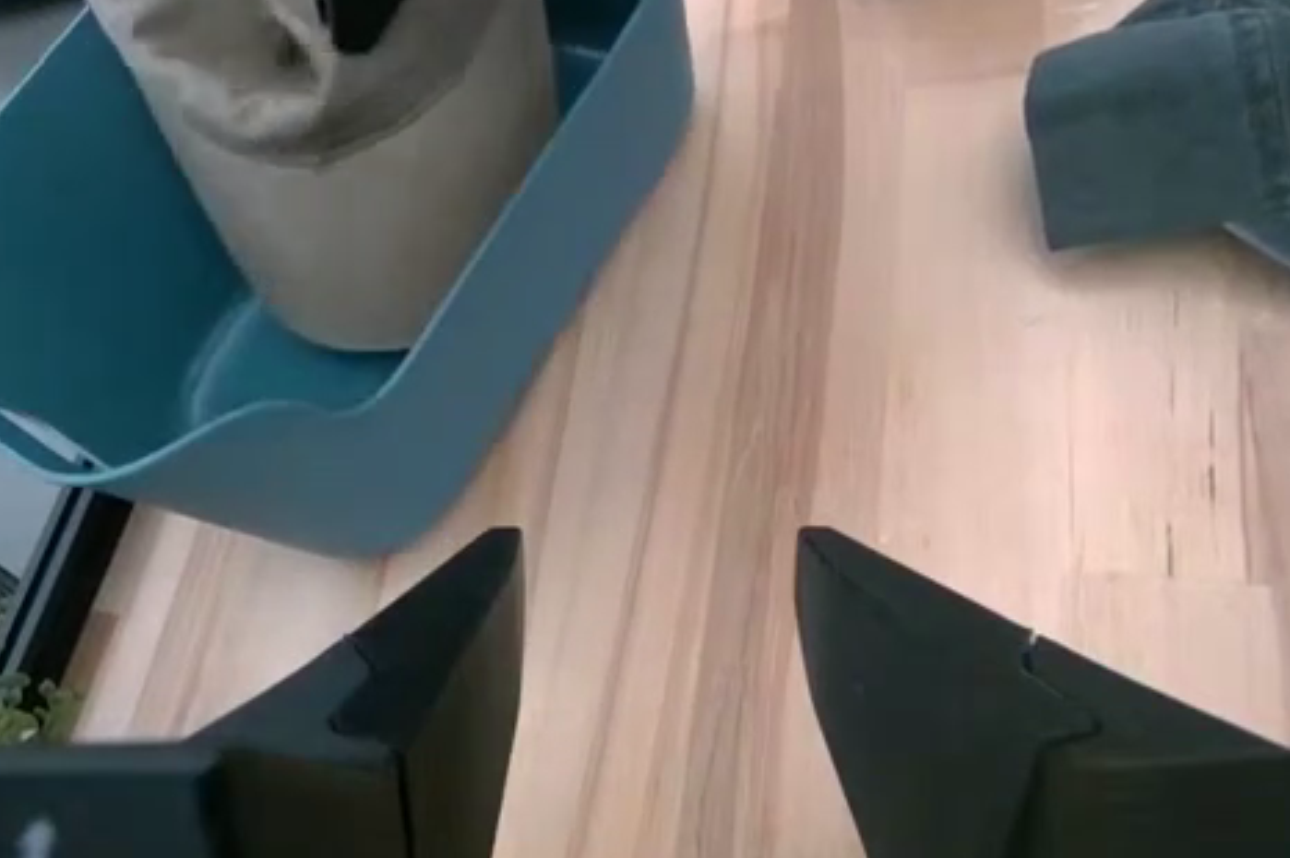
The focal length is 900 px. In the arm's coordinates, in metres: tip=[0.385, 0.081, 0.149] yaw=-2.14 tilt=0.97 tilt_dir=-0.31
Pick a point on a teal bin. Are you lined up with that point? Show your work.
Teal bin: pixel (519, 327)
Going straight down, the gripper lands at: (837, 793)
Offset right in the picture ≈ -0.075 m
Offset up in the picture ≈ 0.139 m
Picture right, in the arm's axes = (cos(yaw), sin(yaw)) = (cos(-2.14), sin(-2.14)) = (-0.539, -0.842)
Picture up, in the arm's axes = (-sin(yaw), cos(yaw)) = (0.842, -0.539)
Move = offset right · picture right + offset up · picture up = -0.075 · (-0.539, -0.842) + 0.139 · (0.842, -0.539) = (0.157, -0.012) m
New position = tip + move = (0.385, 0.081) + (0.157, -0.012) = (0.542, 0.069) m
Length of the move = √(0.157² + (-0.012)²) = 0.157 m
Lined up (within 0.02 m)? 0.157 ≥ 0.02, so no
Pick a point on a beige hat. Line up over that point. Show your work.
Beige hat: pixel (341, 117)
Going straight down, the gripper lands at: (837, 793)
Offset right in the picture ≈ -0.103 m
Offset up in the picture ≈ 0.178 m
Picture right, in the arm's axes = (cos(yaw), sin(yaw)) = (cos(-2.14), sin(-2.14)) = (-0.539, -0.842)
Picture up, in the arm's axes = (-sin(yaw), cos(yaw)) = (0.842, -0.539)
Move = offset right · picture right + offset up · picture up = -0.103 · (-0.539, -0.842) + 0.178 · (0.842, -0.539) = (0.205, -0.009) m
New position = tip + move = (0.385, 0.081) + (0.205, -0.009) = (0.590, 0.072) m
Length of the move = √(0.205² + (-0.009)²) = 0.205 m
Already lined up (within 0.02 m)? 0.205 ≥ 0.02, so no
